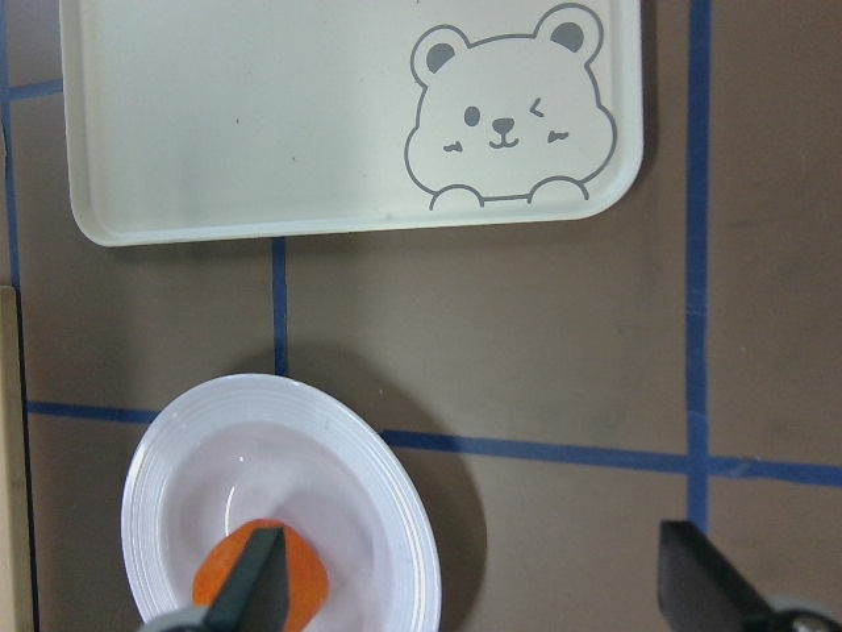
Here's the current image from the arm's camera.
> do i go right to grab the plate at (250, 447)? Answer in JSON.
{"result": false}
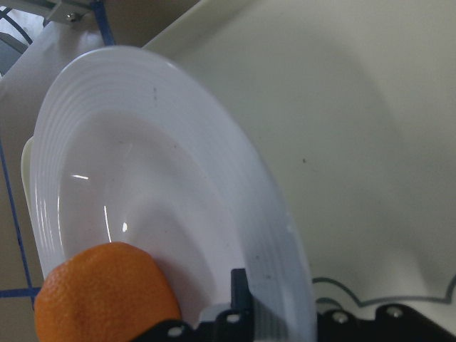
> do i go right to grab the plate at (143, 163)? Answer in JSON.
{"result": false}
